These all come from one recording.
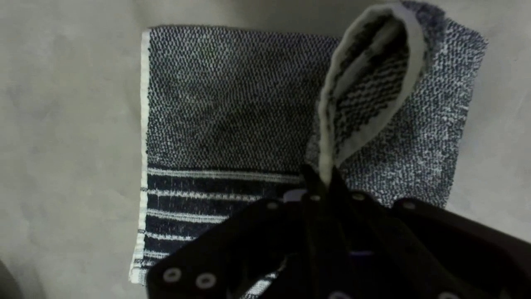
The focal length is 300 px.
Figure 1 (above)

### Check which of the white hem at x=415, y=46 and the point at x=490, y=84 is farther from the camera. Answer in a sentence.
Given the white hem at x=415, y=46 and the point at x=490, y=84, the farther one from the lens is the point at x=490, y=84.

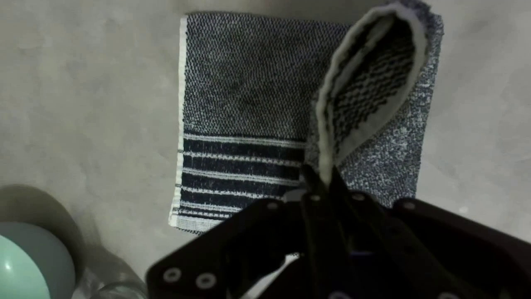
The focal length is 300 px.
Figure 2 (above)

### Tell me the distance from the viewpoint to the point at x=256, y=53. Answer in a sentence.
The point at x=256, y=53 appears at a camera distance of 29.6 cm.

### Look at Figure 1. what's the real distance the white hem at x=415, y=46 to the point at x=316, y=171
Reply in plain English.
Straight-line distance, the white hem at x=415, y=46 to the point at x=316, y=171: 7.6 cm.

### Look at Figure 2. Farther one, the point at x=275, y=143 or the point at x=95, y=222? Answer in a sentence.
Of the two, the point at x=275, y=143 and the point at x=95, y=222, the farther is the point at x=95, y=222.

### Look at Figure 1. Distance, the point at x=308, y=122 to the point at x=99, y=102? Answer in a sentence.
The actual distance between the point at x=308, y=122 and the point at x=99, y=102 is close to 18.9 cm.

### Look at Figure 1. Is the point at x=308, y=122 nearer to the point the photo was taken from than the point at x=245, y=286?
No

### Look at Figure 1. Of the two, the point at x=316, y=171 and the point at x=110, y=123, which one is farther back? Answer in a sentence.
In terms of distance to the camera, between the point at x=316, y=171 and the point at x=110, y=123 the larger belongs to the point at x=110, y=123.

